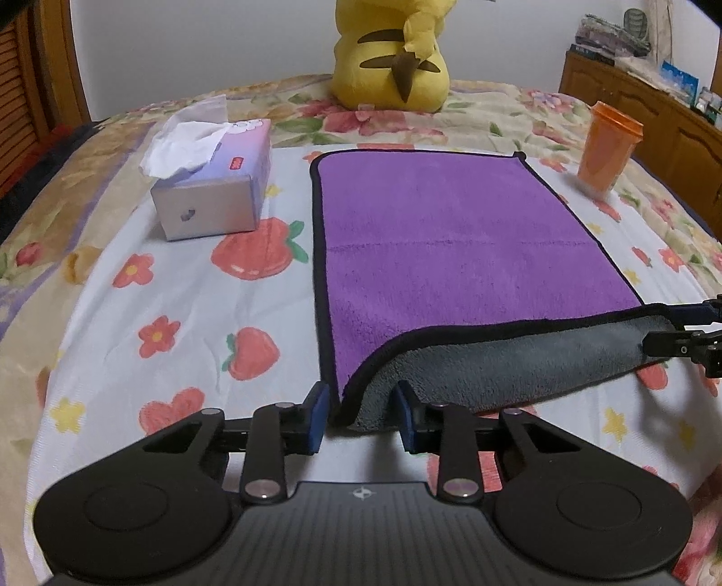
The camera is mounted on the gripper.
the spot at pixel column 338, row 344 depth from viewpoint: 20.0 centimetres.
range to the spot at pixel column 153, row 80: 105.8 centimetres.
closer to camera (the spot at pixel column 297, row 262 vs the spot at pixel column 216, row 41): The spot at pixel column 297, row 262.
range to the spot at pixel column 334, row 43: 114.8 centimetres.
